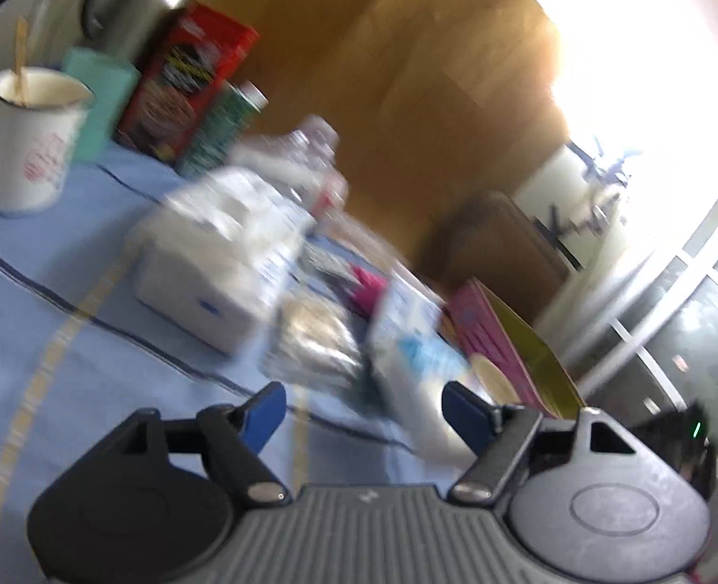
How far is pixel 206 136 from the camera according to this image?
0.34 m

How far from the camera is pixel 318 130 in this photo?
0.42 meters

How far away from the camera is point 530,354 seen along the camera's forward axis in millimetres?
697

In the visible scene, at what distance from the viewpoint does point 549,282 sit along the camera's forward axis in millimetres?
677

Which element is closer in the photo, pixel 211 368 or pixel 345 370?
pixel 211 368

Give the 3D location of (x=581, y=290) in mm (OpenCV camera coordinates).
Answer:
(573, -9, 758)

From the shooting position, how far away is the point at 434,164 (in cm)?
52.1

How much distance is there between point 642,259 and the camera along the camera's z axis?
66.6 cm

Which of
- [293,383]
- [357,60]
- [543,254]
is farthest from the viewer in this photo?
[543,254]

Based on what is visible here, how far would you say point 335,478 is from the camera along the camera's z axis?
192mm

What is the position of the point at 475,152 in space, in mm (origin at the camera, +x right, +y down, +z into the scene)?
(190, -231, 513)

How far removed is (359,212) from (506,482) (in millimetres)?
520

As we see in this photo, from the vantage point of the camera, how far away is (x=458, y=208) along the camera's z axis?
573 mm

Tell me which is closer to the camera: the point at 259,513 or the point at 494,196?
the point at 259,513

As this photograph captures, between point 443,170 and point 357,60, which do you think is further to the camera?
point 443,170

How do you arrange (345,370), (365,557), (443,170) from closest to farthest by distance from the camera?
(365,557), (345,370), (443,170)

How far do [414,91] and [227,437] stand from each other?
509mm

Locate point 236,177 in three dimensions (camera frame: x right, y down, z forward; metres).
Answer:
(-0.098, -0.092, 0.255)

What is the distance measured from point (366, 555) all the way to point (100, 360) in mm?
170

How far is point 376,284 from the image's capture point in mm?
374

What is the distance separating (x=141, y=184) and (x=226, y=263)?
19.0cm

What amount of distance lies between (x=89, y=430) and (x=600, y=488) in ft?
0.61

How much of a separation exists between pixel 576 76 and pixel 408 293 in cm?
51.5
